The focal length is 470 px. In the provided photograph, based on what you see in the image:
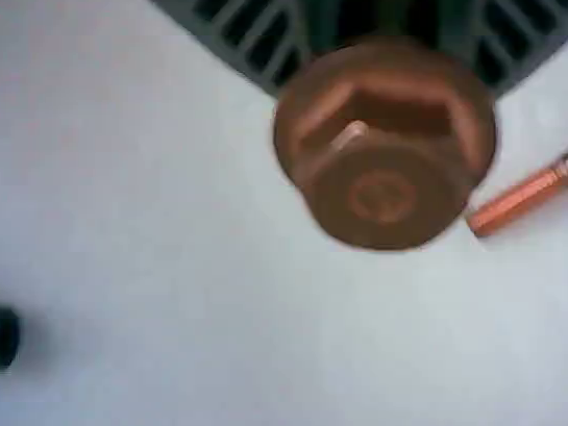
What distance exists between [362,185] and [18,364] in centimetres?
27.8

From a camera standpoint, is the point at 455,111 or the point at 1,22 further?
the point at 1,22

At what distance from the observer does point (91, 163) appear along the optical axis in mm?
270

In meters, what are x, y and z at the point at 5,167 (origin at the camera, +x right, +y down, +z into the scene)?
(-0.159, -0.026, 0.267)

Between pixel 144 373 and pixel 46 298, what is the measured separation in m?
0.071

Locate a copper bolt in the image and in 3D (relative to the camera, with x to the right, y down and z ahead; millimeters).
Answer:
[383, 147], at (13, -8, 61)

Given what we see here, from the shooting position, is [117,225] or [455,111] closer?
[455,111]

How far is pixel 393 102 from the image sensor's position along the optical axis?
64 millimetres

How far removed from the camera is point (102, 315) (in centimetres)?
27.2

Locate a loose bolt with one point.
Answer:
(539, 190)

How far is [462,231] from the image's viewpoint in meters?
0.286

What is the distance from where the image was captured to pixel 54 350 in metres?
0.271

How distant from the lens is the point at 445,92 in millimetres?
65

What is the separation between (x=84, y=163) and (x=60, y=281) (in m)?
0.070

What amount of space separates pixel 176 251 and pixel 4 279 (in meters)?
0.100

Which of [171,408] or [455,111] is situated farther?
[171,408]

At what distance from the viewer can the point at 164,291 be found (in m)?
0.274

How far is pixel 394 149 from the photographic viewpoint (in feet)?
0.202

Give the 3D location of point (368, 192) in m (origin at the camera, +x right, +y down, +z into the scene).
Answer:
(0.012, -0.003, 0.066)
